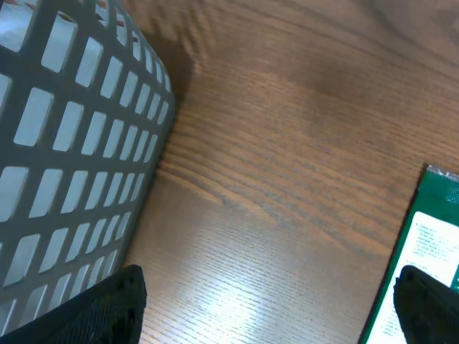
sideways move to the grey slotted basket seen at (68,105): Left: 10.1cm
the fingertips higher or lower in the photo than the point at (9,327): Higher
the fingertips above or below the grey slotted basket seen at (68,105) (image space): Below
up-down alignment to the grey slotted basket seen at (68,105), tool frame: Up: 3.4cm
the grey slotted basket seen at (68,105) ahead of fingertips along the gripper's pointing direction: 8.4cm
